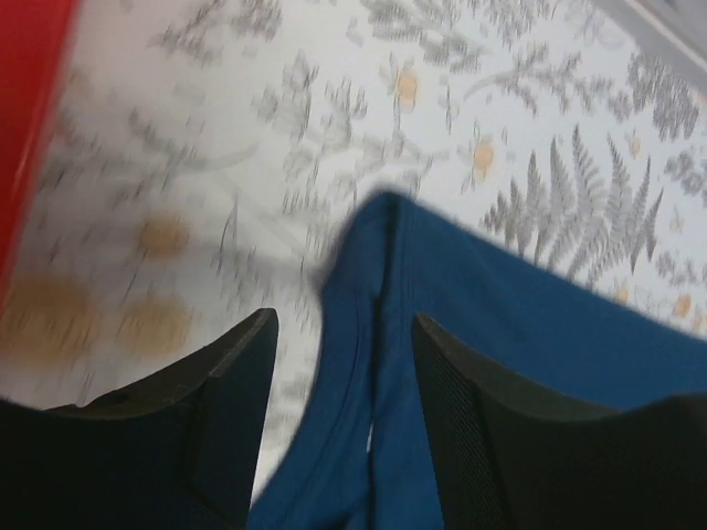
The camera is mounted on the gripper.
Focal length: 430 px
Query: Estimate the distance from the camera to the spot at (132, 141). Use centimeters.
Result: 16.6 cm
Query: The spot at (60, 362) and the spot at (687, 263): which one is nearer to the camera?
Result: the spot at (60, 362)
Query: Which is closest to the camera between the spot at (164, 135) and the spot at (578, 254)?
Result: the spot at (164, 135)
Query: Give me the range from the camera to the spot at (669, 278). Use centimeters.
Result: 31.4 cm
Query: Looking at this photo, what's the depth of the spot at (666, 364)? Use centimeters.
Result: 32.3 cm
